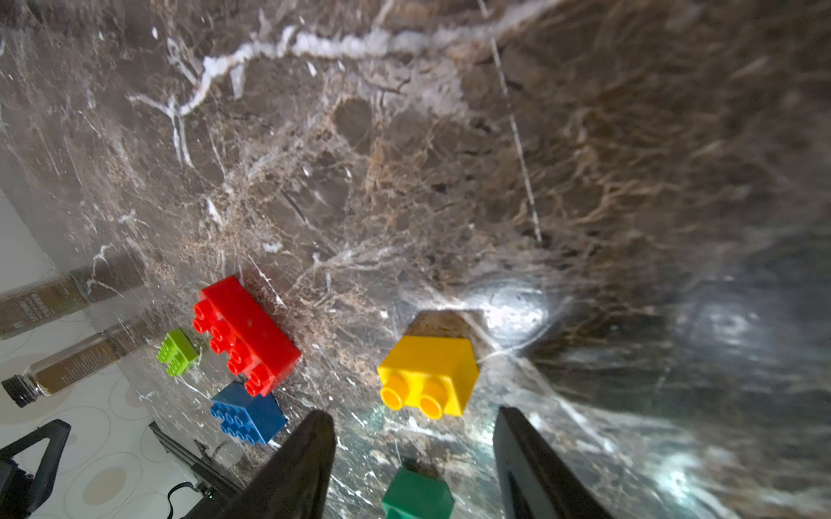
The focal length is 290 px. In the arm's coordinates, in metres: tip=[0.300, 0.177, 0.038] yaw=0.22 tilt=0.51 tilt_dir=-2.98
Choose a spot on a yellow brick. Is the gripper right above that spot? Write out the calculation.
Yellow brick: at (428, 372)
Going straight down, the gripper lands at: (424, 410)
Offset right in the picture ~ -0.002 m
Offset up in the picture ~ 0.011 m
Picture right, in the arm's axes = (cos(yaw), sin(yaw)) = (cos(0.22), sin(0.22)) = (0.976, 0.218)
Picture up, in the arm's axes = (-sin(yaw), cos(yaw)) = (-0.218, 0.976)
Move = offset right * picture right + offset up * picture up = -0.002 * (0.976, 0.218) + 0.011 * (-0.218, 0.976) = (-0.004, 0.010) m
New position = tip + move = (0.300, 0.177) + (-0.004, 0.010) = (0.296, 0.187) m
Distance to move = sqrt((-0.004)**2 + 0.010**2) = 0.011 m
Lined up (within 0.02 m)? 0.011 < 0.02, so yes
